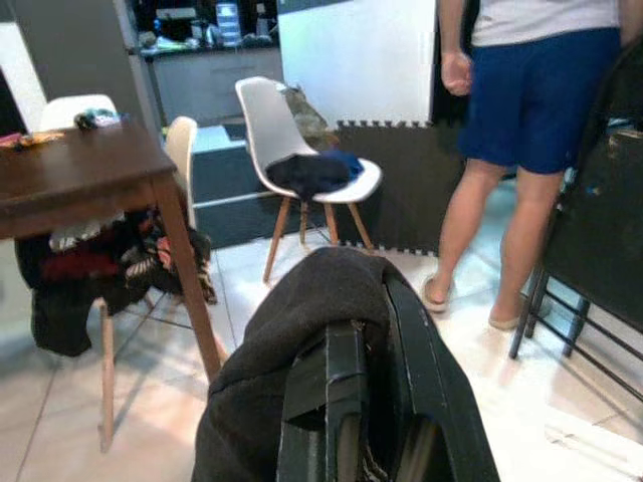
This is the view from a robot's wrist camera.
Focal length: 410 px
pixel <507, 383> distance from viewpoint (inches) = 42
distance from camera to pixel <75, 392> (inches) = 45
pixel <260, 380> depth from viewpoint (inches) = 4
